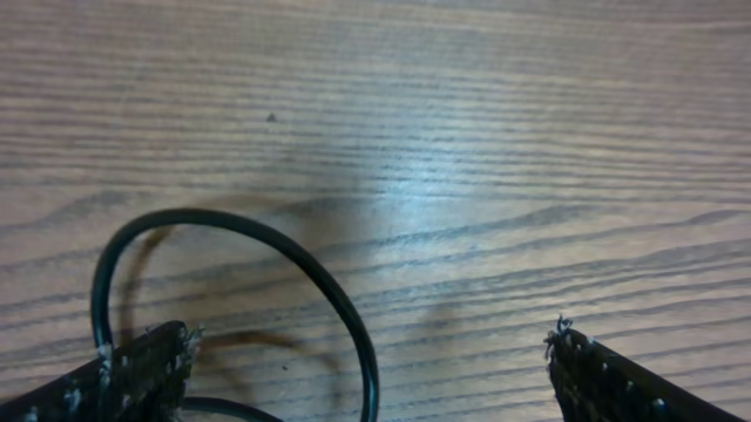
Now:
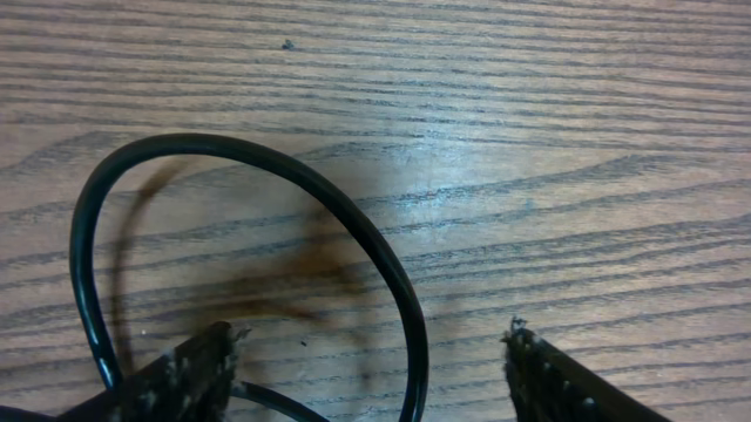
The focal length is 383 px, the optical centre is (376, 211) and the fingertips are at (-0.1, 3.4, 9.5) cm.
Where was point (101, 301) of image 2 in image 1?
[113, 335]
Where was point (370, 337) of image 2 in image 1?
[341, 362]
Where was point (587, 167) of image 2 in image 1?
[522, 215]
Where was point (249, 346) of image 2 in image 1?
[237, 370]
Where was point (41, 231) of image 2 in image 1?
[62, 275]
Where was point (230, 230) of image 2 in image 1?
[223, 272]
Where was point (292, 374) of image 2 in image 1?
[275, 394]
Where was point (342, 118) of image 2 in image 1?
[317, 178]
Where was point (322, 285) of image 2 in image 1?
[300, 318]
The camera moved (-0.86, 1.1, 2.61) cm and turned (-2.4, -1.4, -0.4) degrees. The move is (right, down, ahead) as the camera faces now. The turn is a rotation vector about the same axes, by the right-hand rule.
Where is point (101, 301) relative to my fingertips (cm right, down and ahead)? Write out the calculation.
Match in image 1: (113, 335)
Lens distortion: small
Without the rotation = (113, 335) rotated by (2.4, 1.4, 0.4) degrees = (129, 314)
Shift in x = 129 − 101 = 28 px
Pixels from centre = 129 − 376 = -247 px
Depth = (focal length × move right − pixels from centre × move ahead) ÷ shift = (383 × (-0.86) − (-247) × 2.61) ÷ 28 = (-329.38 − (-644.67)) ÷ 28 = 315.29 ÷ 28 = 11.3 cm
Right of the camera = (x − centre x) × depth ÷ focal length = (101 − 376) × 11.3 ÷ 383 = -8.1 cm
Down from the camera = (y − centre y) × depth ÷ focal length = (301 − 211) × 11.3 ÷ 383 = 2.7 cm
From the fingertips = (right, down, depth) − fingertips = (-8.1, 2.7, 11.3) − (-0.1, 3.4, 9.5) = (-8.0, -0.7, 1.8) cm
Would the fingertips close on that exact spot? no
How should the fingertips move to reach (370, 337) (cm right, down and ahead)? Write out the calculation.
Match in image 1: (341, 362)
Lens distortion: small
Without the rotation = (341, 362) rotated by (2.4, 1.4, 0.4) degrees = (350, 343)
Shift in x = 350 − 370 = -20 px
Pixels from centre = 350 − 376 = -26 px
Depth = (focal length × move right − pixels from centre × move ahead) ÷ shift = (383 × (-0.86) − (-26) × 2.61) ÷ (-20) = (-329.38 − (-67.86)) ÷ (-20) = -261.52 ÷ (-20) = 13.1 cm
Right of the camera = (x − centre x) × depth ÷ focal length = (370 − 376) × 13.1 ÷ 383 = -0.2 cm
Down from the camera = (y − centre y) × depth ÷ focal length = (337 − 211) × 13.1 ÷ 383 = 4.3 cm
From the fingertips = (right, down, depth) − fingertips = (-0.2, 4.3, 13.1) − (-0.1, 3.4, 9.5) = (-0.1, 0.9, 3.6) cm
Would the fingertips close on that exact spot? no
